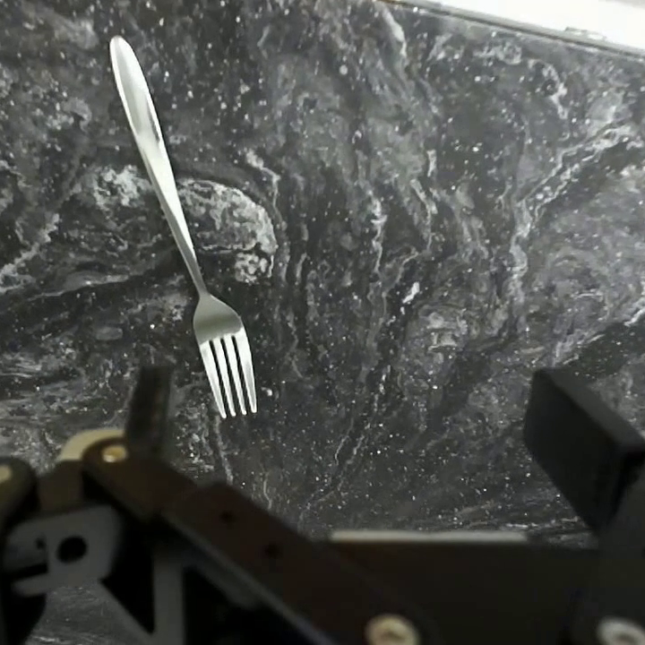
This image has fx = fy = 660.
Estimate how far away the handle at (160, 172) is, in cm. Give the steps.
Actual size ≈ 12.5 cm
Edges: (115, 36), (201, 293)
Apparent size = sqrt((201 - 115)^2 + (293 - 36)^2) = 271 px
Depth = focal length * actual size / apparent size = 660 * 12.5 / 271 = 30.4 cm
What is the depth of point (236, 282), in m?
0.34
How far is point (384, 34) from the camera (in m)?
0.27
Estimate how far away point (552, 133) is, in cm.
29.3
